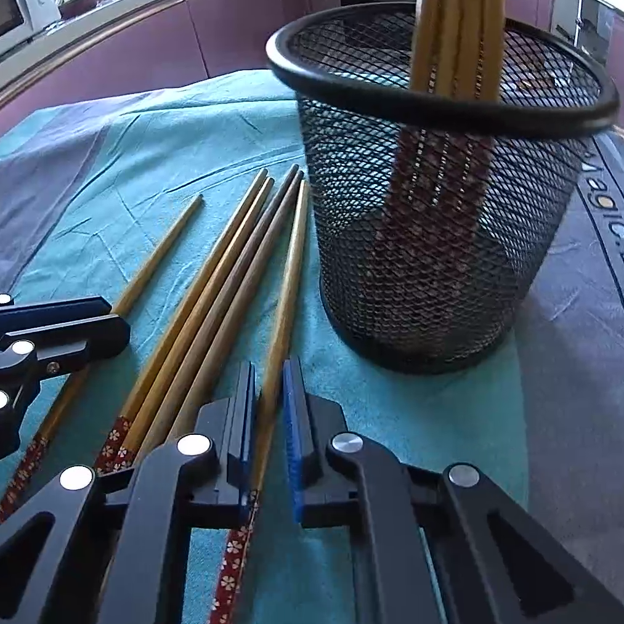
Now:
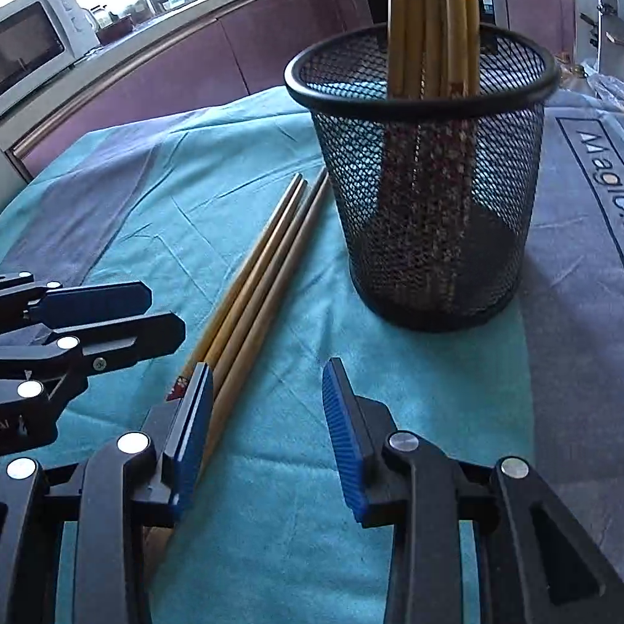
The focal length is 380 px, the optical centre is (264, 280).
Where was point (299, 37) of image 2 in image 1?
[265, 25]
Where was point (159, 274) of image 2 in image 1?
[96, 280]
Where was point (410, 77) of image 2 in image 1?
[420, 69]
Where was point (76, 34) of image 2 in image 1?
[37, 6]
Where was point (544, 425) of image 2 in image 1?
[538, 483]
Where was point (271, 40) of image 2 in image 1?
[237, 26]
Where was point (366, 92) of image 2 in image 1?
[359, 80]
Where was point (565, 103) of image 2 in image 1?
hidden
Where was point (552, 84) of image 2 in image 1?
[617, 106]
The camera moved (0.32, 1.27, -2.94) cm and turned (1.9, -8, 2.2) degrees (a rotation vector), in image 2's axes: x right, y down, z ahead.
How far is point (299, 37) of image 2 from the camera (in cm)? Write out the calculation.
In image 1: (265, 25)
Lens distortion: too large to triangulate
Depth by eye: about 132.7 cm
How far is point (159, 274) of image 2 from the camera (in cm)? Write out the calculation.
In image 1: (96, 280)
Lens distortion: too large to triangulate
Depth by eye: about 21.8 cm
